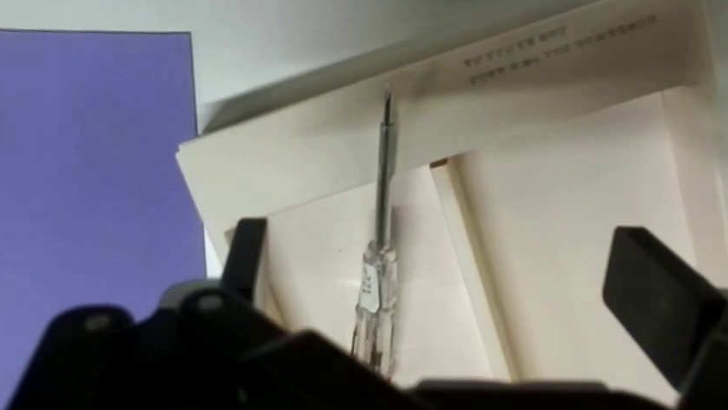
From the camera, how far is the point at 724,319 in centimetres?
11.8

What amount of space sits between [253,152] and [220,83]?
0.129 ft

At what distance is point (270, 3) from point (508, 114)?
0.098 metres

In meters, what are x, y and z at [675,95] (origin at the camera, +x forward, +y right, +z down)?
(0.240, 0.114, -0.041)

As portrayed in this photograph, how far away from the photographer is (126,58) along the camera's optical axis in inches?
9.49

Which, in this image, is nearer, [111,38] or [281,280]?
[111,38]

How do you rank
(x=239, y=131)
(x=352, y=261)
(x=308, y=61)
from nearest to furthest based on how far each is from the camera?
(x=239, y=131) → (x=308, y=61) → (x=352, y=261)

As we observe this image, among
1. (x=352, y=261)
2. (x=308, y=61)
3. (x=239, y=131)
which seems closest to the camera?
(x=239, y=131)

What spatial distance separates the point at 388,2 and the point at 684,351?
158mm

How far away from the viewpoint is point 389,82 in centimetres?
21.7

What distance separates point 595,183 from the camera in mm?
258

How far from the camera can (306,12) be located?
0.778 ft

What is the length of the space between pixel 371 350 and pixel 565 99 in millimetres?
130

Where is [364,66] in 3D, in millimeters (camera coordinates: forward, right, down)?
(244, 0, -54)

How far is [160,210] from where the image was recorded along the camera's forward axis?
26.2 cm

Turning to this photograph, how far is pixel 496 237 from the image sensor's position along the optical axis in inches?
10.35

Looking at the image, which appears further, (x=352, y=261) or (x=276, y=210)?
(x=352, y=261)

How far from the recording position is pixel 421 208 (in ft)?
0.847

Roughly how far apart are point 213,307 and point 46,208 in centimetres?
18.3

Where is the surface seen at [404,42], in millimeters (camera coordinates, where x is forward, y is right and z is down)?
(242, 15, -63)

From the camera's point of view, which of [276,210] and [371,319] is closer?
[276,210]

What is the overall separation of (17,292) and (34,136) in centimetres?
7.3

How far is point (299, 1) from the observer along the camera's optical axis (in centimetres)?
23.6
